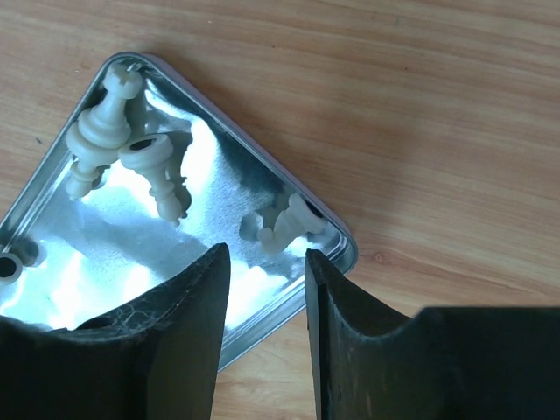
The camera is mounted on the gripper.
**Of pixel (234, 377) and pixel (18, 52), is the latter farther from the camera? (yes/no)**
no

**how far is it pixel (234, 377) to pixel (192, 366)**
14 centimeters

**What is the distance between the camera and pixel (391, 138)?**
14 centimeters

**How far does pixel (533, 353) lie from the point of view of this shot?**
3 centimeters

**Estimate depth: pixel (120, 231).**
17 centimeters

